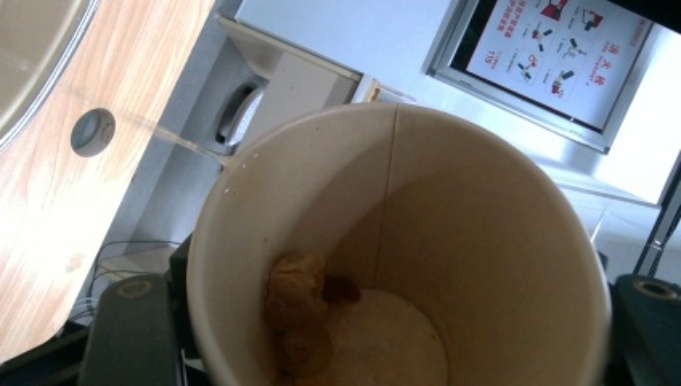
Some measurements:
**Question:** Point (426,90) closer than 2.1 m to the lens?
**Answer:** Yes

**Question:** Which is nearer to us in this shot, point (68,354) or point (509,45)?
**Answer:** point (68,354)

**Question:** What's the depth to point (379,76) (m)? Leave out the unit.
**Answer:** 1.46

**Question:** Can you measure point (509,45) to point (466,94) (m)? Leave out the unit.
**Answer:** 0.26

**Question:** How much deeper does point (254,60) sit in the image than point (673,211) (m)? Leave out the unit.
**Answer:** 0.39

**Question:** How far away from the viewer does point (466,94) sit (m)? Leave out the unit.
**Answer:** 1.43

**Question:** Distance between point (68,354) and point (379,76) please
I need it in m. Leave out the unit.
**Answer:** 1.50

